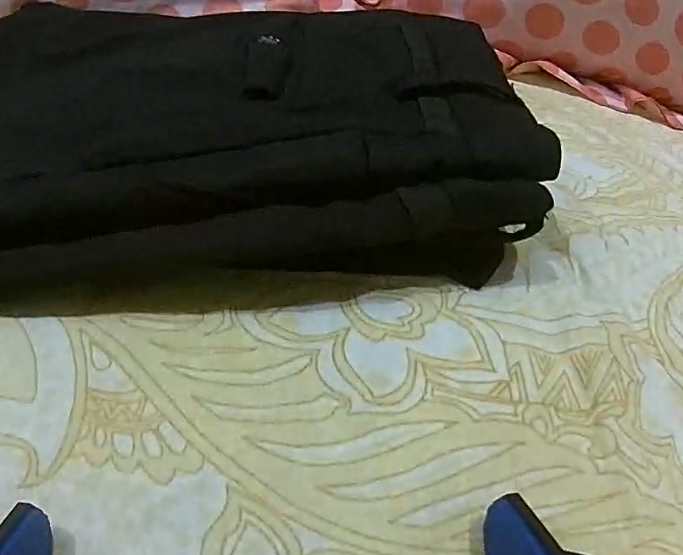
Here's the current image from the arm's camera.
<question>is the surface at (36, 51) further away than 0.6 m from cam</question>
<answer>No</answer>
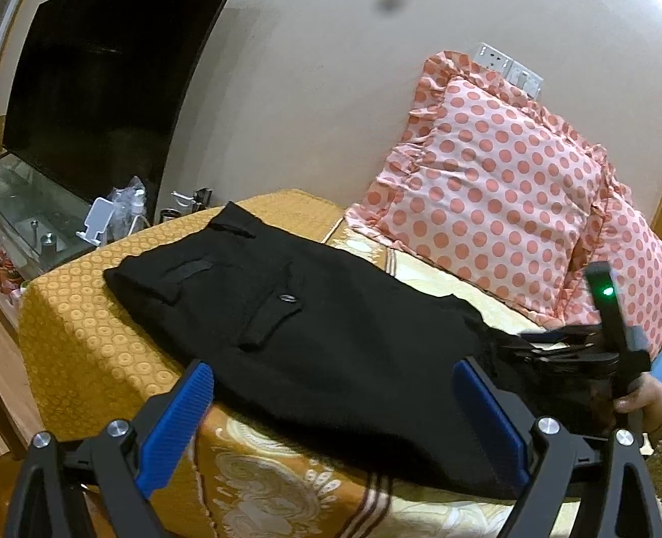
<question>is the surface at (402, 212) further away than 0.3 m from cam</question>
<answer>Yes</answer>
